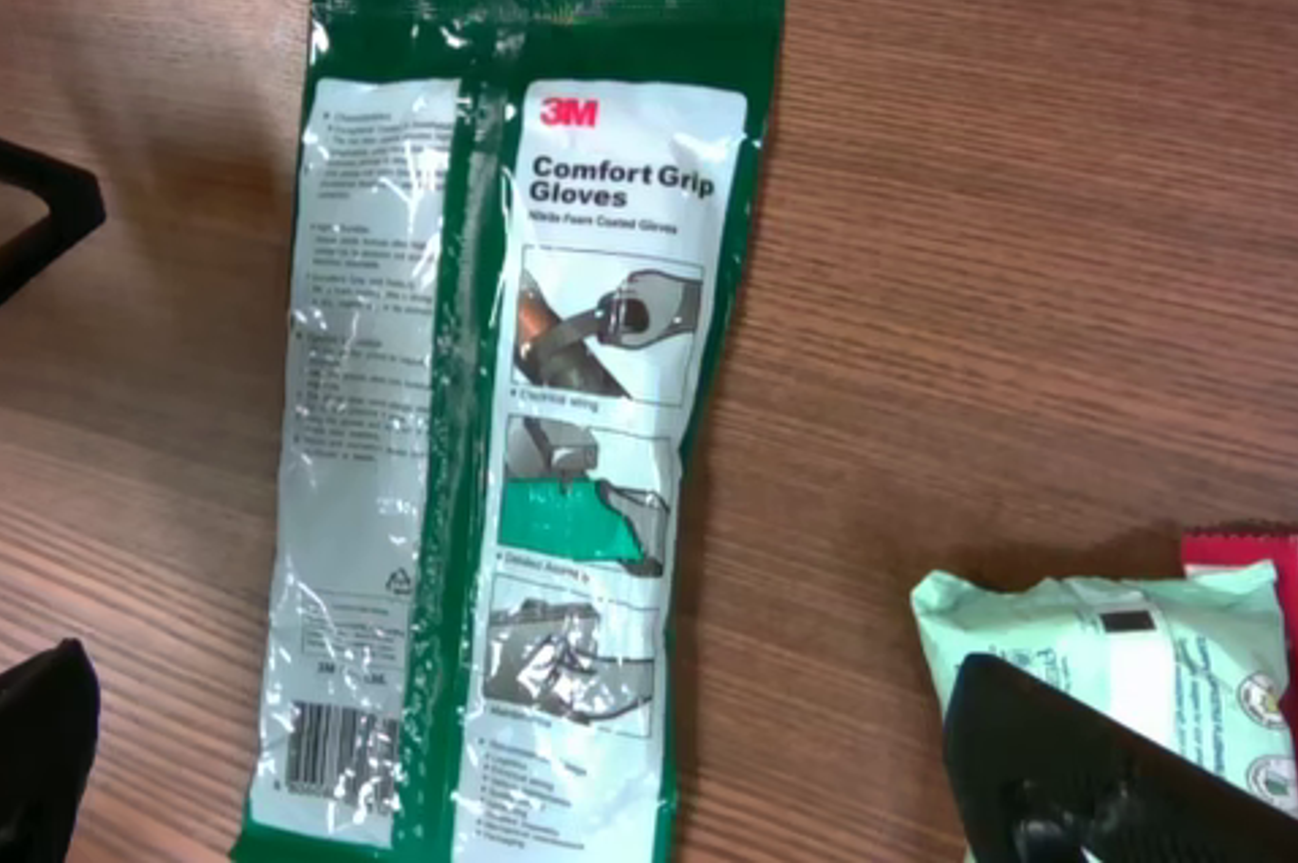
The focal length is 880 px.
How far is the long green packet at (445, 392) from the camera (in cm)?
26.6
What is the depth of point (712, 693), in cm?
25.8
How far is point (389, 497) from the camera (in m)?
0.265
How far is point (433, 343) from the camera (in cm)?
25.6
